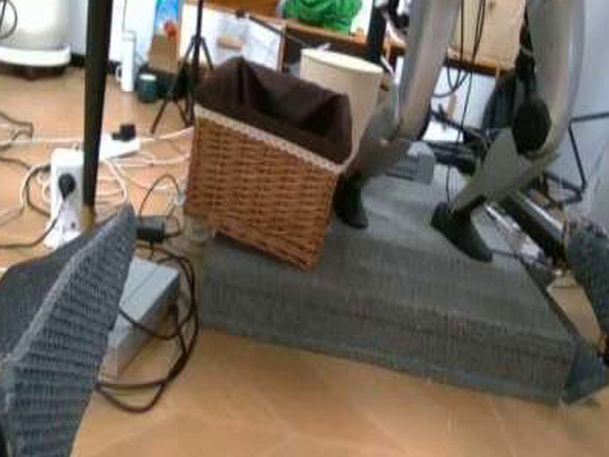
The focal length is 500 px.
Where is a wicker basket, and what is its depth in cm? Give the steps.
Pixel: (261, 189)
Edges: (192, 163), (329, 218)
Apparent size = sqrt((329 - 192)**2 + (218 - 163)**2) = 148 px
True size ~ 29.0 cm
Distance from the camera = focal length * true size / apparent size = 500 * 29.0 / 148 = 98.0 cm
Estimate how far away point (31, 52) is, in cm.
225.0
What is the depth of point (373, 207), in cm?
140.6
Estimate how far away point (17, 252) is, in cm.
111.0
